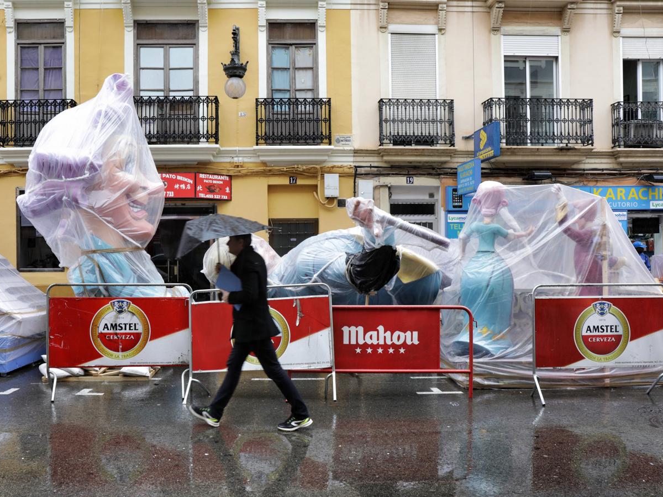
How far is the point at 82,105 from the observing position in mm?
7075

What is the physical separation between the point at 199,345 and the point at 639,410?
13.8 feet

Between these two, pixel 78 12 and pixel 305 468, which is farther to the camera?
pixel 78 12

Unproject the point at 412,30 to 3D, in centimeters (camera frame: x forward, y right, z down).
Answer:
(1499, 207, -555)

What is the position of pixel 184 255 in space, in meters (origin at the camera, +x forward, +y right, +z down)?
(4.63, -1.14, 0.05)

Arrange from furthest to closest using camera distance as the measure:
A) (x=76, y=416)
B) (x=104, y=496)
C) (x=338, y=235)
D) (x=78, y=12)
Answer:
(x=78, y=12)
(x=338, y=235)
(x=76, y=416)
(x=104, y=496)

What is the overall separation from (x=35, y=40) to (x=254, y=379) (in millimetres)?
12267

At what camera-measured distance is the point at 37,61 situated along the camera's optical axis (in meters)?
14.8

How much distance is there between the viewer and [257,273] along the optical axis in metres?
4.71

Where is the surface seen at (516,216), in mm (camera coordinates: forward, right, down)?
(6549, 2056, -359)

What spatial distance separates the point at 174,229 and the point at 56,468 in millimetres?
9901

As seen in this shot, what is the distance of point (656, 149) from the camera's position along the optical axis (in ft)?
49.3

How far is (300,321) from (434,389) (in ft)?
5.35

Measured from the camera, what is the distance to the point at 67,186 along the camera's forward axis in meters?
6.56

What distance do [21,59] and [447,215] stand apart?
11.3 meters

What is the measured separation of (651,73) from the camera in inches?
613

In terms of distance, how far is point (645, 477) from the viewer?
12.4 feet

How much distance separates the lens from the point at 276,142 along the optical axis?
1469cm

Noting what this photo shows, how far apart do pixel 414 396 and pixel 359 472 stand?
85.4 inches

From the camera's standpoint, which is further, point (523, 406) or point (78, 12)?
point (78, 12)

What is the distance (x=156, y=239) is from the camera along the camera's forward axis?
1462cm

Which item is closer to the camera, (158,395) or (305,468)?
(305,468)

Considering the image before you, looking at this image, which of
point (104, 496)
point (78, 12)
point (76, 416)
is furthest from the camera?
point (78, 12)
